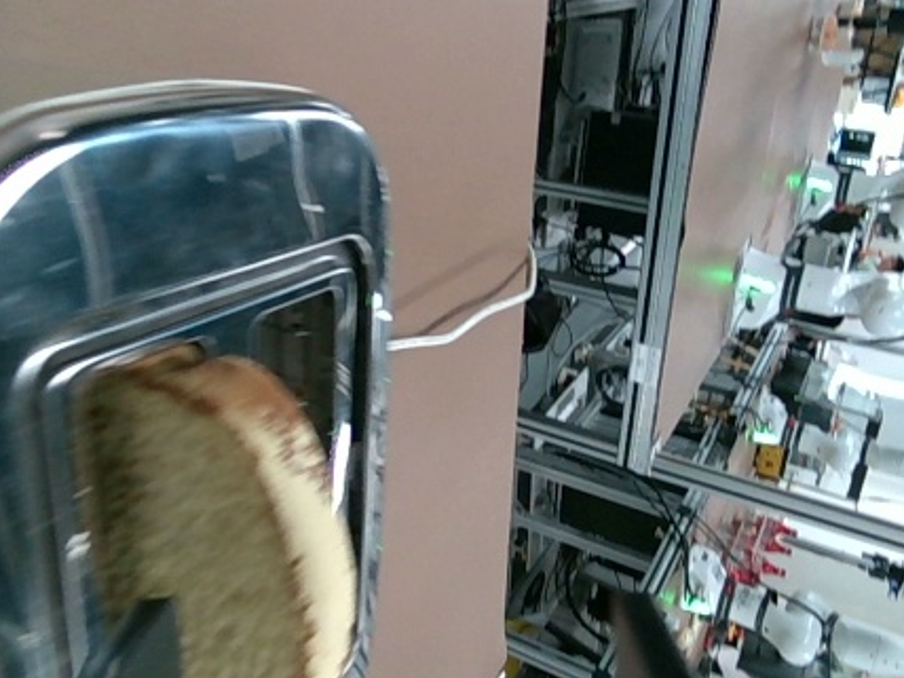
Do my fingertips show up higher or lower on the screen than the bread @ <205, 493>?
lower
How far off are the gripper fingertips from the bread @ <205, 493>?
51 millimetres
